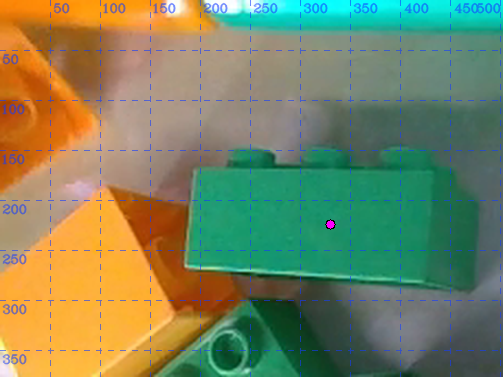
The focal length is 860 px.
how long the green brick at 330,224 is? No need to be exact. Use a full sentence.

End to end, the green brick at 330,224 spans about 0.06 meters.

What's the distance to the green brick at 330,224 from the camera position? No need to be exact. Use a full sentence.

The distance between the camera and the green brick at 330,224 comes out to 0.15 meters.

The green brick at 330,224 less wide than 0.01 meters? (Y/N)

N.

